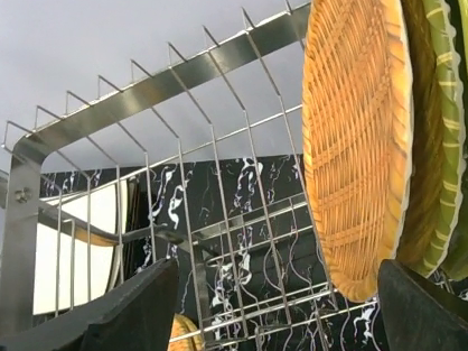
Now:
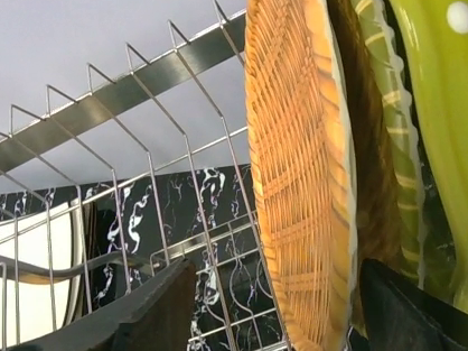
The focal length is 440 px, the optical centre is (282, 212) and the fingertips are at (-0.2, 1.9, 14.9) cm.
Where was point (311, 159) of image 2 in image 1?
[364, 127]
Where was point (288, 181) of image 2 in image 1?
[338, 150]
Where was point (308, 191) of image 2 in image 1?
[358, 155]
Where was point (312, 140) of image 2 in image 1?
[366, 109]
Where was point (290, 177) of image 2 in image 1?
[340, 147]
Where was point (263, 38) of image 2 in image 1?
[325, 24]
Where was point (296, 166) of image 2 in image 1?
[347, 136]
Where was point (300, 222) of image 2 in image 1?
[348, 185]
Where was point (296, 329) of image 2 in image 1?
[340, 275]
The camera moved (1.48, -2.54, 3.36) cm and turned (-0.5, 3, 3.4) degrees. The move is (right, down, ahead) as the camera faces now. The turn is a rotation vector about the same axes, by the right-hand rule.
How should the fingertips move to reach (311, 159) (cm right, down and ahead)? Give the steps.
In image 1: (364, 127)
Lens distortion: small
Without the rotation = (364, 127) rotated by (0.5, -3, -3.4) degrees = (335, 120)
Parallax in y = 120 − 159 = -39 px
Pixels from centre = 120 − 212 = -92 px
Depth = (focal length × move down − pixels from centre × move ahead) ÷ parallax = (440 × (-2.54) − (-92) × 3.36) ÷ (-39) = (-1117.6 − (-309.12)) ÷ (-39) = -808.48 ÷ (-39) = 20.7 cm
Right of the camera = (x − centre x) × depth ÷ focal length = (311 − 282) × 20.7 ÷ 440 = 1.4 cm
Down from the camera = (y − centre y) × depth ÷ focal length = (159 − 212) × 20.7 ÷ 440 = -2.5 cm
Offset = (right, down, depth) − fingertips = (1.4, -2.5, 20.7) − (-0.2, 1.9, 14.9) = (1.6, -4.4, 5.8) cm
If I closed now, would that point be between the fingertips? no
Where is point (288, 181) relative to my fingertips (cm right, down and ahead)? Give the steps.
In image 1: (338, 150)
Lens distortion: small
Without the rotation = (338, 150) rotated by (0.5, -3, -3.4) degrees = (311, 144)
Parallax in y = 144 − 181 = -37 px
Pixels from centre = 144 − 212 = -68 px
Depth = (focal length × move down − pixels from centre × move ahead) ÷ parallax = (440 × (-2.54) − (-68) × 3.36) ÷ (-37) = (-1117.6 − (-228.48)) ÷ (-37) = -889.12 ÷ (-37) = 24.0 cm
Right of the camera = (x − centre x) × depth ÷ focal length = (288 − 282) × 24.0 ÷ 440 = 0.3 cm
Down from the camera = (y − centre y) × depth ÷ focal length = (181 − 212) × 24.0 ÷ 440 = -1.7 cm
Offset = (right, down, depth) − fingertips = (0.3, -1.7, 24.0) − (-0.2, 1.9, 14.9) = (0.5, -3.6, 9.1) cm
If I closed now, would that point be between the fingertips? no
